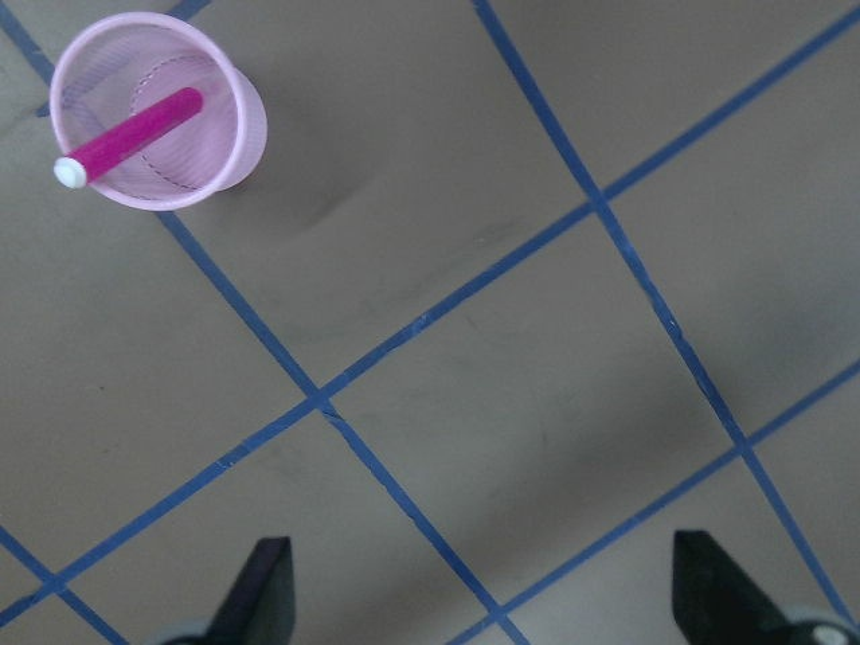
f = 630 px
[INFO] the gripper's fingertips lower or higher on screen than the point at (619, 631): higher
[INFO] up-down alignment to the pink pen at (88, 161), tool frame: 11.7 cm up
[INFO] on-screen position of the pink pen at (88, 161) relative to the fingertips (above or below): above
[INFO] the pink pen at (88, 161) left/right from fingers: 17.2 cm to the left
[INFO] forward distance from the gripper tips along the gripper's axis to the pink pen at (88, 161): 14.1 cm
